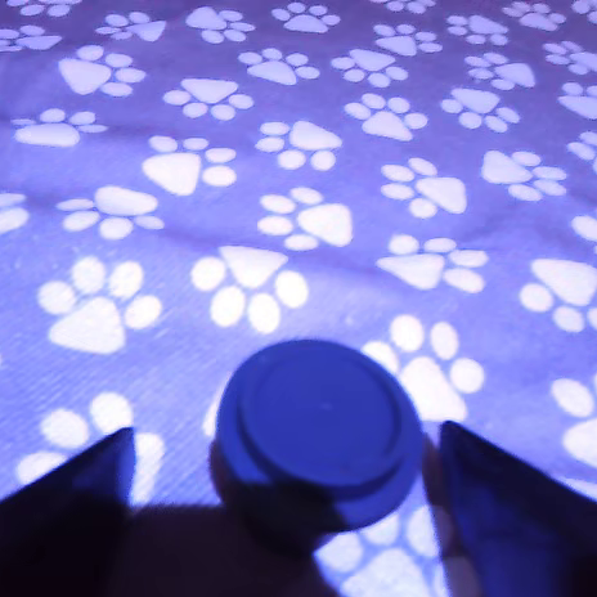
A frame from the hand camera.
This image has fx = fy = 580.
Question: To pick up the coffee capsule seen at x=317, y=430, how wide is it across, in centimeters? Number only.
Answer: 3.5

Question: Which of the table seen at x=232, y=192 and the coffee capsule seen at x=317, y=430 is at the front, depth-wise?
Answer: coffee capsule

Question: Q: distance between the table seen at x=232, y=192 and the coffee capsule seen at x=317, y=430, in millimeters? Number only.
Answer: 118

